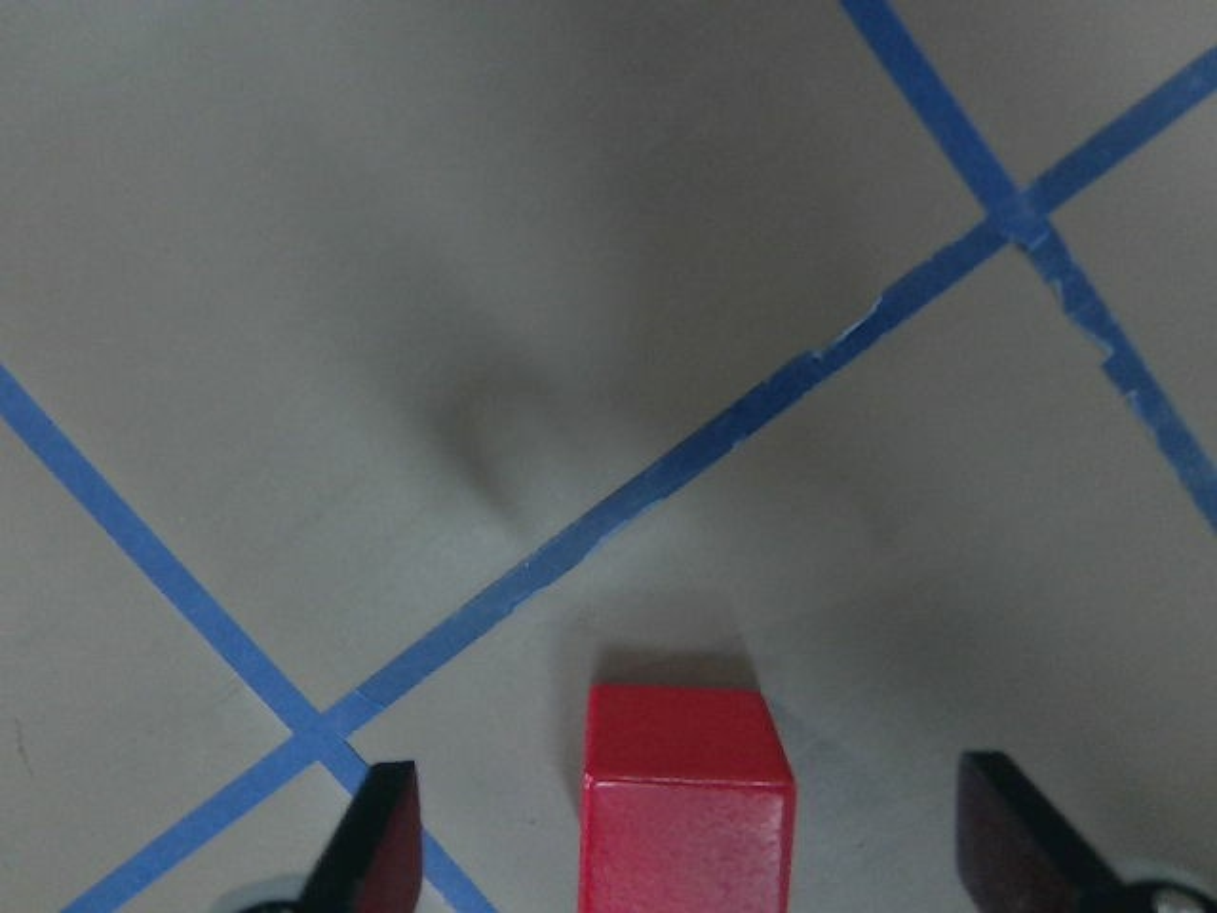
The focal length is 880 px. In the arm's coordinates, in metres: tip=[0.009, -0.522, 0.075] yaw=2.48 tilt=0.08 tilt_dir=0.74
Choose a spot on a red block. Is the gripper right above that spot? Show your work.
Red block: pixel (685, 788)
Spot straight below the gripper: (663, 617)
Offset right in the image ≈ 0.003 m
Offset up in the image ≈ -0.022 m
Image right, in the arm's axes = (cos(yaw), sin(yaw)) = (cos(2.48), sin(2.48)) = (-0.789, 0.614)
Image up, in the arm's axes = (-sin(yaw), cos(yaw)) = (-0.614, -0.789)
Move = offset right × image right + offset up × image up = 0.003 × (-0.789, 0.614) + (-0.022) × (-0.614, -0.789) = (0.011, 0.019) m
Goal = tip + move = (0.009, -0.522) + (0.011, 0.019) = (0.020, -0.503) m
Length of the move = √(0.011² + 0.019²) = 0.022 m
Lined up (within 0.02 m)? 0.022 ≥ 0.02, so no
